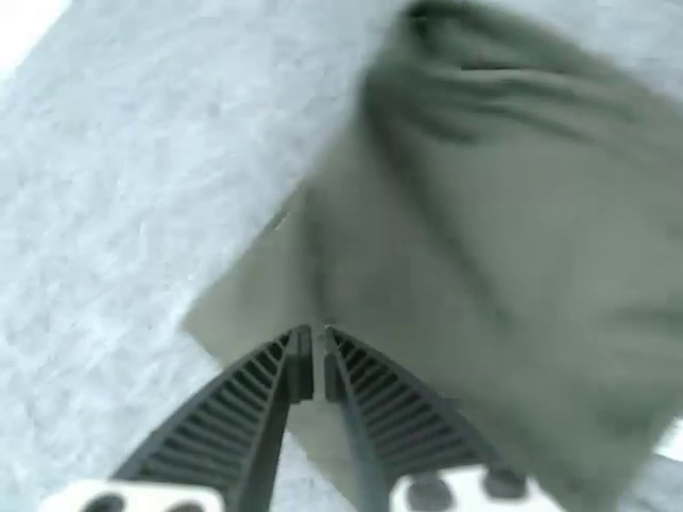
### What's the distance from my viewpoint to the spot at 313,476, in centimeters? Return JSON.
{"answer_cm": 18.9}

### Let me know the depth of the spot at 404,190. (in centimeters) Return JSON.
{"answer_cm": 19.8}

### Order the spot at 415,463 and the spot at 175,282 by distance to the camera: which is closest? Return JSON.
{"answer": "spot at 415,463"}

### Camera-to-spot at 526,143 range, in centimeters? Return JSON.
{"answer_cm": 19.1}

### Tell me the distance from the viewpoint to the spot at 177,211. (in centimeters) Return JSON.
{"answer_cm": 22.0}

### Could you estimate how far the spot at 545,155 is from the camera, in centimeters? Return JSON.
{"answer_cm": 18.8}

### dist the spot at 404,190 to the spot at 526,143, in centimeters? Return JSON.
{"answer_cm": 5.1}

